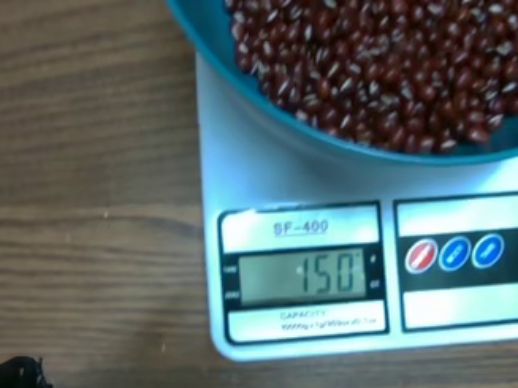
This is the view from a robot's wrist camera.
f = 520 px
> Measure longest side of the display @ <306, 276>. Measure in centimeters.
roughly 5.1 centimetres
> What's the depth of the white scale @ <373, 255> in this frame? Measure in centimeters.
roughly 21.5 centimetres
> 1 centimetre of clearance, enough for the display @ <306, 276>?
no
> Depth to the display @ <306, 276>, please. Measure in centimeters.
roughly 21.4 centimetres
